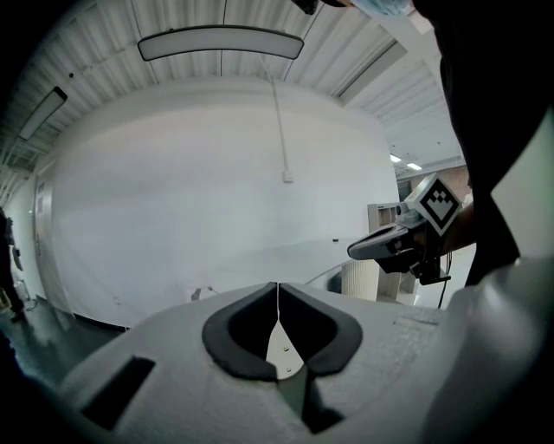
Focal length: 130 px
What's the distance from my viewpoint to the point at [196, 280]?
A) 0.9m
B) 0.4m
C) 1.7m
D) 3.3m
A) 0.9m

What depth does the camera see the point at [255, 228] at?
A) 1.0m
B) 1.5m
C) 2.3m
A) 1.0m

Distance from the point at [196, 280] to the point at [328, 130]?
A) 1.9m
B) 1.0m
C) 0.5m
A) 1.9m

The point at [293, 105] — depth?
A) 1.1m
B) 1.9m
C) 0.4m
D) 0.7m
A) 1.1m

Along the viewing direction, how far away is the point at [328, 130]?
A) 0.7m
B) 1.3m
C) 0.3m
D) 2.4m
B) 1.3m

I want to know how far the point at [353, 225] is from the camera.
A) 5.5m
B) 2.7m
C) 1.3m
C) 1.3m

